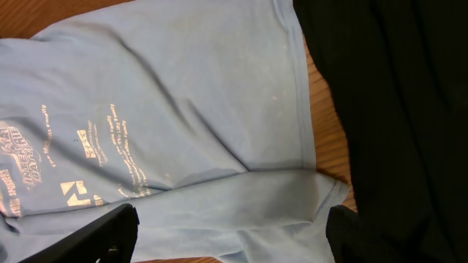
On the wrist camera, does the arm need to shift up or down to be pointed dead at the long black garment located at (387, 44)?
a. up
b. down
a
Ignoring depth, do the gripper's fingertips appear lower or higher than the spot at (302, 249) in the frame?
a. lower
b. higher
b
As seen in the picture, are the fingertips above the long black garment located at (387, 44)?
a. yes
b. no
b
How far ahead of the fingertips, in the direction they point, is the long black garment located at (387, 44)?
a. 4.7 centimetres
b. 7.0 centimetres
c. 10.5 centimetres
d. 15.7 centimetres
d
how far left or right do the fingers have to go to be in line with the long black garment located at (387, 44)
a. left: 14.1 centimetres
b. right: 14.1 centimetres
b
